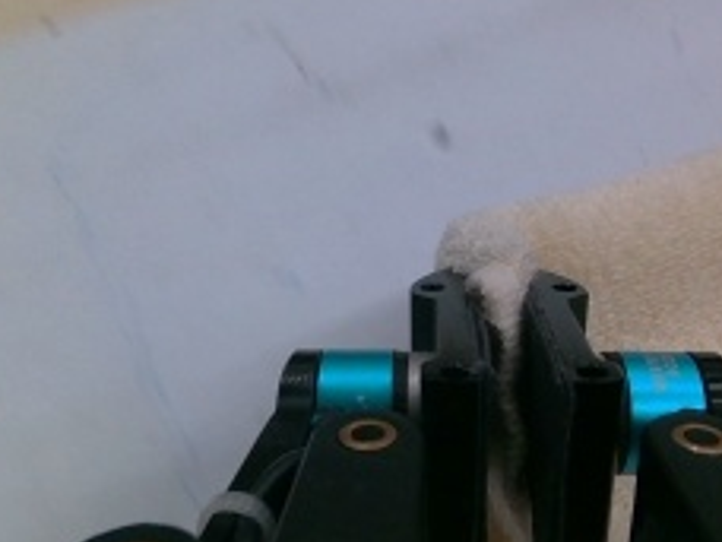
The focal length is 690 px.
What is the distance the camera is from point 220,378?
14.9 cm

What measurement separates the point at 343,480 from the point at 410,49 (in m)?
0.17

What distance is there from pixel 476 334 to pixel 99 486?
87 millimetres

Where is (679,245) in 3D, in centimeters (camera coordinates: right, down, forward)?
(7.1, -0.6, 14.8)

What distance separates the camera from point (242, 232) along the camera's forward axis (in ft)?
0.56

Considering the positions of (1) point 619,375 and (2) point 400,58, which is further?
(2) point 400,58

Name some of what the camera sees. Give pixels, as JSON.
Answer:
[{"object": "cloth", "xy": [501, 255]}]

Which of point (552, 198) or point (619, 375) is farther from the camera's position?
point (552, 198)

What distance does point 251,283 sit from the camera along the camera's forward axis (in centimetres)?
16.2

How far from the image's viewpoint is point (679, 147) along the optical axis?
18.0 cm

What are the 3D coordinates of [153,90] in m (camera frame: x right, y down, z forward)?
(-0.057, -0.050, 0.198)

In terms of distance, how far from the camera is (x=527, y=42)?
0.20m

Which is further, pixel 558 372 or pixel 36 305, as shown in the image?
pixel 36 305

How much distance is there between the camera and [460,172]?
177 mm

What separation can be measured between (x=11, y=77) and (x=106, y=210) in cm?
5.9

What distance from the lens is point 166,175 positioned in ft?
0.59

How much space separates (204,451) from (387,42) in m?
0.13

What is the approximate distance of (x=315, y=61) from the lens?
202 millimetres
